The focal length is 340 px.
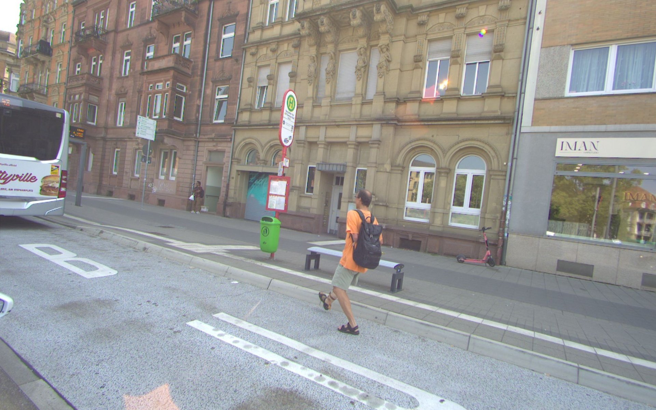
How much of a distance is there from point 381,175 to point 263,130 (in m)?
7.13

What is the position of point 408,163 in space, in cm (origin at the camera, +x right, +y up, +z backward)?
(315, 194, -1345)

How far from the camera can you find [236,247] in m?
8.68

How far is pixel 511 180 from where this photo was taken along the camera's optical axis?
1131 centimetres

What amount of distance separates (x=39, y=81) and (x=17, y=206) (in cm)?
3641

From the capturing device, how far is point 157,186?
21.6 m

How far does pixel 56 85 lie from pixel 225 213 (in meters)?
25.4

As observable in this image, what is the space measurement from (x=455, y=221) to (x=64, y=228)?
12351mm

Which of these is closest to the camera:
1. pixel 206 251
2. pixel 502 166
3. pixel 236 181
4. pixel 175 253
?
pixel 175 253

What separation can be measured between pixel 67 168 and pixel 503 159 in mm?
12924

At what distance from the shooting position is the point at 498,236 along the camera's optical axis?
11436 mm

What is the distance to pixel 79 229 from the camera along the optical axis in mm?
8816

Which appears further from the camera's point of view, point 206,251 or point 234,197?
point 234,197

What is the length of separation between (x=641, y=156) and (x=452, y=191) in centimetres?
529

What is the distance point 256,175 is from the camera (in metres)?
18.6

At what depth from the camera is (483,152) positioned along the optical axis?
12.0 m

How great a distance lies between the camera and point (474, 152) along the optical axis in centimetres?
1226

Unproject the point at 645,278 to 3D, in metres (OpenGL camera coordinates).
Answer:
(8.89, -1.73, -9.47)

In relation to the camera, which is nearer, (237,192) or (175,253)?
(175,253)

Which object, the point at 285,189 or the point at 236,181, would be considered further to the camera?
the point at 236,181

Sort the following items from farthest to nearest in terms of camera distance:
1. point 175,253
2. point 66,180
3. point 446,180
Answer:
1. point 446,180
2. point 66,180
3. point 175,253

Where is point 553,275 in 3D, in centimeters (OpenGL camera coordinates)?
(682, -180, -1027)

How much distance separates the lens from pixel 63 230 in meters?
8.65
